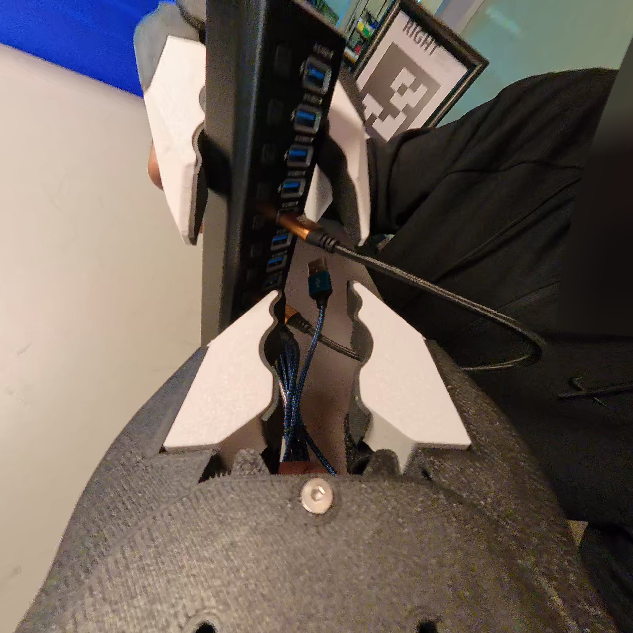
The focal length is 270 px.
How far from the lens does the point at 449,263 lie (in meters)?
0.333

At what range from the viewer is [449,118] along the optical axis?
1889 millimetres

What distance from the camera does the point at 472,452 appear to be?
0.202 ft

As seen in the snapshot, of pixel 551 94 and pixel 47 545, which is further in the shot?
pixel 551 94

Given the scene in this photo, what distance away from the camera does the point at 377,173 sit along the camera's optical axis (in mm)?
380

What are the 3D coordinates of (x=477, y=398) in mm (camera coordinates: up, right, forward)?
(-23, 45, 74)

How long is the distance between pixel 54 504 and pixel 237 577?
0.483 feet

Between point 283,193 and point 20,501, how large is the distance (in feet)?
0.597

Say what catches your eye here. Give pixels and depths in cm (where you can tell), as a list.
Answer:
- blue bin (68, 34): 25.8 cm
- hub (239, 137): 9.0 cm
- black braided cable (428, 284)
- framed marker board (411, 85): 56.4 cm
- blue USB plug (319, 279): 14.9 cm

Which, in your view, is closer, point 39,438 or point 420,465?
point 420,465

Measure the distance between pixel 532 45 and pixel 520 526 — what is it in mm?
2566

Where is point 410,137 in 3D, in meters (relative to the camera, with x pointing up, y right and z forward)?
(0.252, 0.133, 0.375)

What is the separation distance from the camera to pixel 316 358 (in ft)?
0.844

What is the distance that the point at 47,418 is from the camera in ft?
0.455

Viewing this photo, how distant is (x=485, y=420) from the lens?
2.69 inches

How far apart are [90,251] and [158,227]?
2.32 inches

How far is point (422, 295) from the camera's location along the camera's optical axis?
352 millimetres

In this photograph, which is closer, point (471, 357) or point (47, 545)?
point (47, 545)
